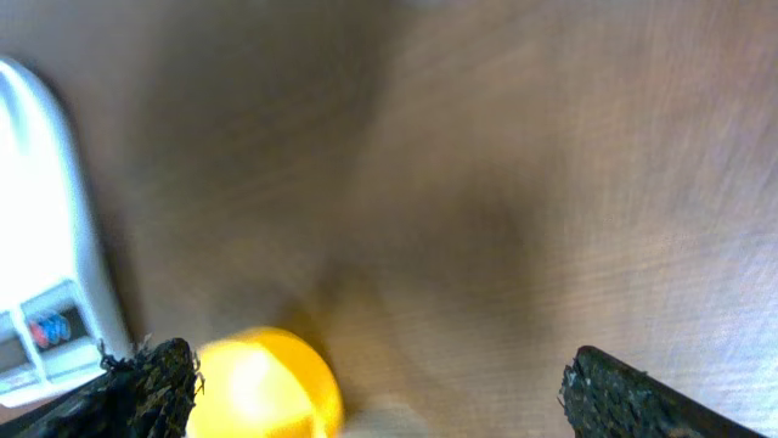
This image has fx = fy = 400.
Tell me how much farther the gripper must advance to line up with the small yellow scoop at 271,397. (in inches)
1.9 inches.
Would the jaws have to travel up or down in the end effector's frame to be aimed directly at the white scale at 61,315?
Down.
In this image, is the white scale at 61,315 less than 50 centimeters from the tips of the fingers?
Yes.
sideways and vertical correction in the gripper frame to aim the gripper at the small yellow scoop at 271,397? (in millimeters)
48 millimeters to the left, then 66 millimeters down.
